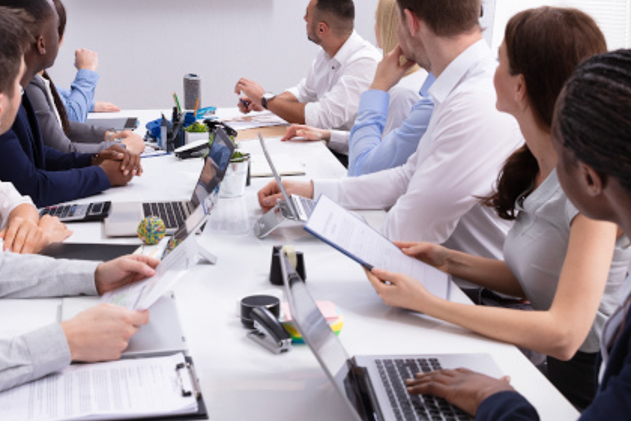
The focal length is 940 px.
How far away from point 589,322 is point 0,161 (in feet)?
5.75

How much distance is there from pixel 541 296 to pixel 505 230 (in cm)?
49

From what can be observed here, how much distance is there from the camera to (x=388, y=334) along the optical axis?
1687 millimetres

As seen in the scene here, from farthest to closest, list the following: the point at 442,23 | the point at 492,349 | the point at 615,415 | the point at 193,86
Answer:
the point at 193,86 → the point at 442,23 → the point at 492,349 → the point at 615,415

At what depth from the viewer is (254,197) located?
8.88 feet

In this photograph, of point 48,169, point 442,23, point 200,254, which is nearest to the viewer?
point 200,254

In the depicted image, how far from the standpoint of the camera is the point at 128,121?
164 inches

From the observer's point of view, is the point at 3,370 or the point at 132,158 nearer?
the point at 3,370

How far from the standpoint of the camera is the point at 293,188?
2740 mm

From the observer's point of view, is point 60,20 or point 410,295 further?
point 60,20

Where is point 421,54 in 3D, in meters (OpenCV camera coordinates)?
(0.31, -0.45, 2.72)

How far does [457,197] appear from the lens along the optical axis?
2.36 m

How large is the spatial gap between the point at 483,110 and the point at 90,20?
400cm

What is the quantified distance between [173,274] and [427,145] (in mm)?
1052

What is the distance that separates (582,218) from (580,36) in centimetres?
42

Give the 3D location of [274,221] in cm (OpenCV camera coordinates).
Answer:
(-10, 3, 231)

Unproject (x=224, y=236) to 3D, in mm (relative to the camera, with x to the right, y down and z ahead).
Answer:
(-227, 65, 2328)

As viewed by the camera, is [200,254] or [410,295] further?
[200,254]

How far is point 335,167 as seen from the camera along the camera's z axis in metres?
3.30

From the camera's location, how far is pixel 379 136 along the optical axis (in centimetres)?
327

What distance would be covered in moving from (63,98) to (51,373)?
2963 millimetres

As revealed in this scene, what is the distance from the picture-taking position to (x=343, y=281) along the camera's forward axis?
1.98m

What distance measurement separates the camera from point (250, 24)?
6.06 metres
